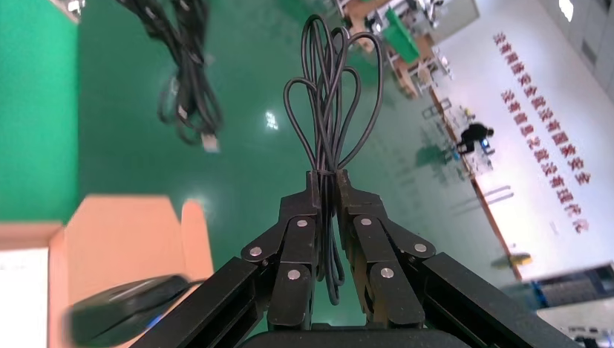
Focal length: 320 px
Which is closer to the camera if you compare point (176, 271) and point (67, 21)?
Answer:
point (176, 271)
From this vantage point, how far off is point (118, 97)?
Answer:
~66.8 centimetres
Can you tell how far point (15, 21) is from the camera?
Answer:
~56.5 centimetres
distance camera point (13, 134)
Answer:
~49.1 centimetres
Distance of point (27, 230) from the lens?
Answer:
~43.6 centimetres
